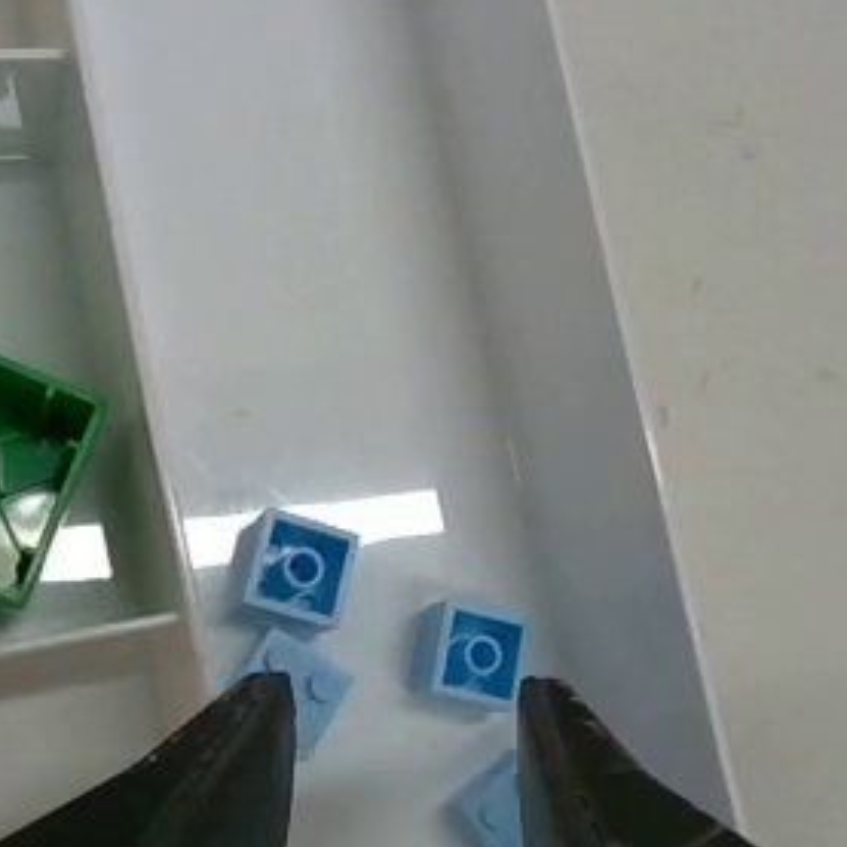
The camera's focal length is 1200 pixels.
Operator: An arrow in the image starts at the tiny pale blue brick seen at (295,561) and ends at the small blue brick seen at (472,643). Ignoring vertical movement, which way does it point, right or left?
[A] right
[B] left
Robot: A
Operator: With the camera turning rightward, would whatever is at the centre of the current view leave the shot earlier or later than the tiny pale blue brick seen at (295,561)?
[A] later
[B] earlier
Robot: A
